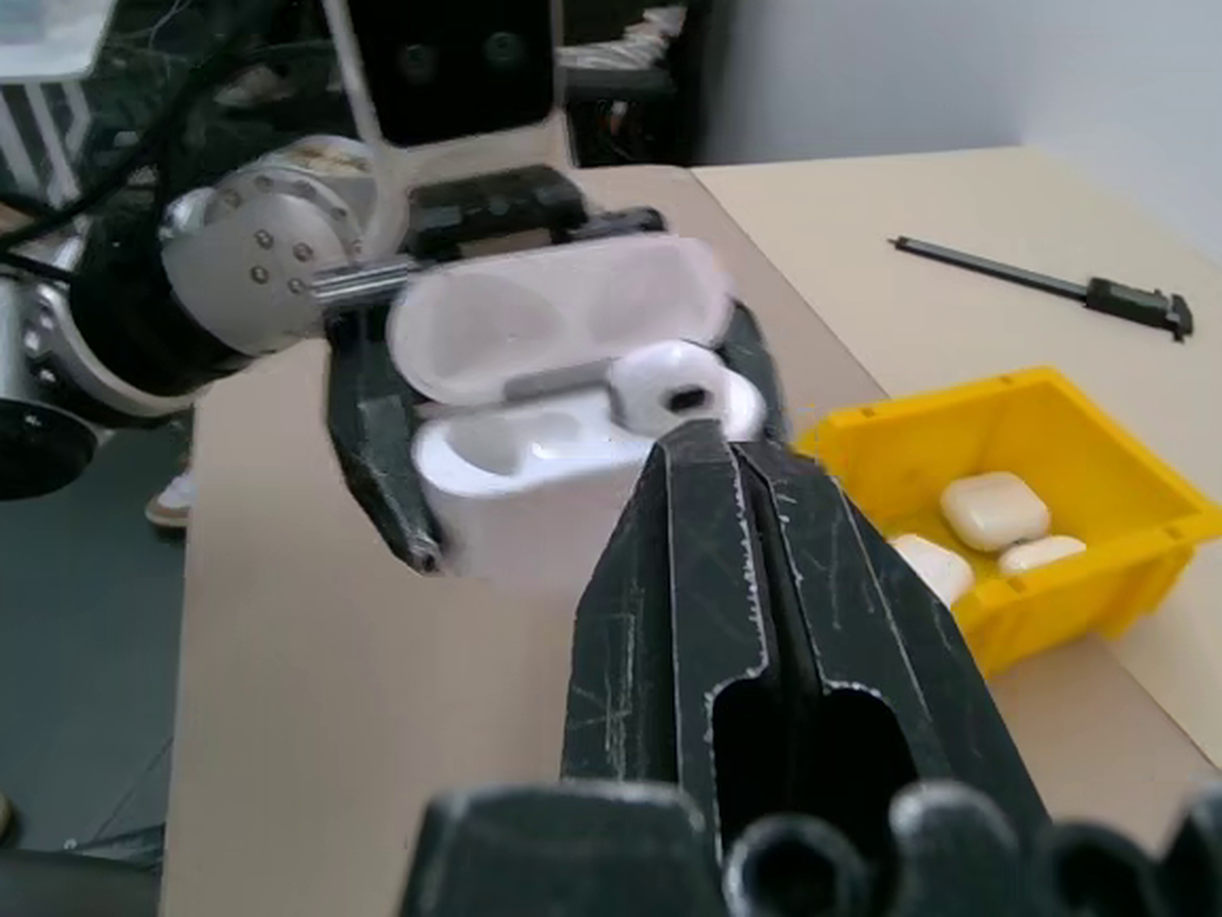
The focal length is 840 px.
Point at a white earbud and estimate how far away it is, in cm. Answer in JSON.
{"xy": [667, 385], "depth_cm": 13.3}
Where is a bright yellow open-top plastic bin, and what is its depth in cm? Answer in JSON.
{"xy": [1025, 423], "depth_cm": 42.3}
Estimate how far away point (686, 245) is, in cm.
14.6
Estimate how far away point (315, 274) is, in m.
0.251
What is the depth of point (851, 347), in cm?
54.9
